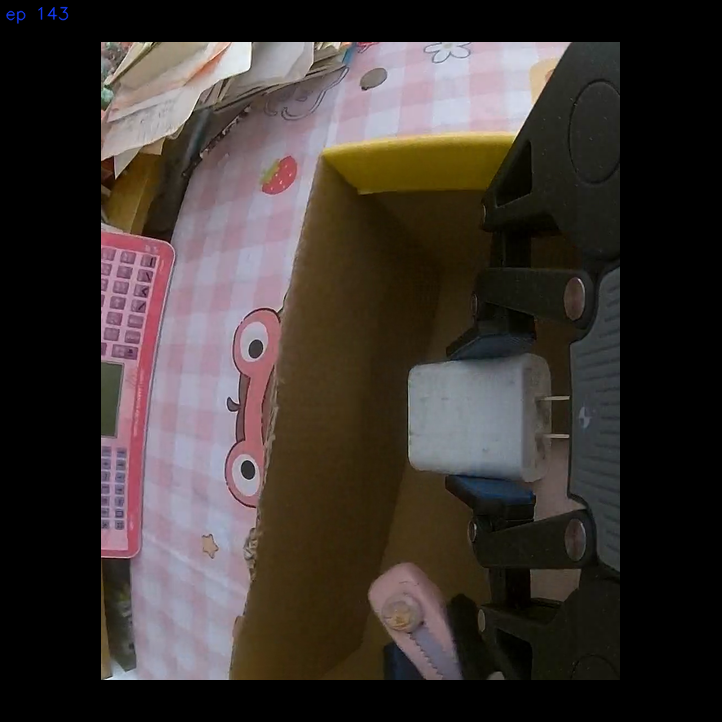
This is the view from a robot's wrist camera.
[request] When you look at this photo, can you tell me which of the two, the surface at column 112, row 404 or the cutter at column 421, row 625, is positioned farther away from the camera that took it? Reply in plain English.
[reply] Between the cutter at column 421, row 625 and the surface at column 112, row 404, the one that lies farther from the camera is the surface at column 112, row 404.
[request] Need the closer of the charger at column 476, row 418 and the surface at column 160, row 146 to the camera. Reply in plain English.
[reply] Between the charger at column 476, row 418 and the surface at column 160, row 146, the one that comes first in depth is the charger at column 476, row 418.
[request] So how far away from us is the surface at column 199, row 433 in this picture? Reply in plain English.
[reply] From where the picture was taken, the surface at column 199, row 433 is about 314 mm away.
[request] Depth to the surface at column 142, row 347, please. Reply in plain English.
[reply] The camera is separated from the surface at column 142, row 347 by 352 mm.
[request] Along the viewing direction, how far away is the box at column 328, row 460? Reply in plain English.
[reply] Relative to the camera, the box at column 328, row 460 sits at a depth of 152 mm.
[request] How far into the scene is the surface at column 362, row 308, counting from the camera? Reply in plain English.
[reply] The range from the camera to the surface at column 362, row 308 is 156 mm.
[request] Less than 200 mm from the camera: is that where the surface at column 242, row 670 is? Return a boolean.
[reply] true
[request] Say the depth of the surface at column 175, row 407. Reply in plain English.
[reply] The surface at column 175, row 407 is at a depth of 335 mm.
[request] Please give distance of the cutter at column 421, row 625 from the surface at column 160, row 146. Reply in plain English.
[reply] A string stretched from the cutter at column 421, row 625 to the surface at column 160, row 146 would measure 396 mm.
